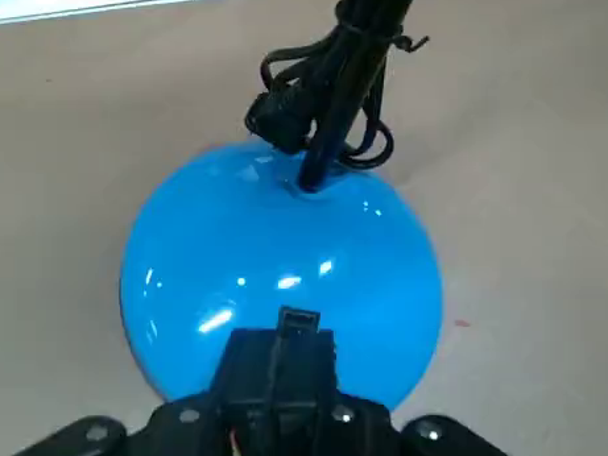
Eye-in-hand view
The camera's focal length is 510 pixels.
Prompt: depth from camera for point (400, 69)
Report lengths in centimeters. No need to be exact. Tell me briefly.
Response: Estimated at 31 centimeters.

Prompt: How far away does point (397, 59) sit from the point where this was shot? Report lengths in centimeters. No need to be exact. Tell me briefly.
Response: Its depth is about 31 centimeters.

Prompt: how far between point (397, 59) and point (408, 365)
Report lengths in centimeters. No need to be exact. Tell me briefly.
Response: It's about 19 centimeters.

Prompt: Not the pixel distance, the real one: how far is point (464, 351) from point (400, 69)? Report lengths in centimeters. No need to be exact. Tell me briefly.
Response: Looks like 17 centimeters.

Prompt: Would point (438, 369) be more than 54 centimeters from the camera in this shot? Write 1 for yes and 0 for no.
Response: 0

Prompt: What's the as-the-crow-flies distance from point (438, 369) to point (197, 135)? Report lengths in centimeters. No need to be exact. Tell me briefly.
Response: Roughly 16 centimeters.

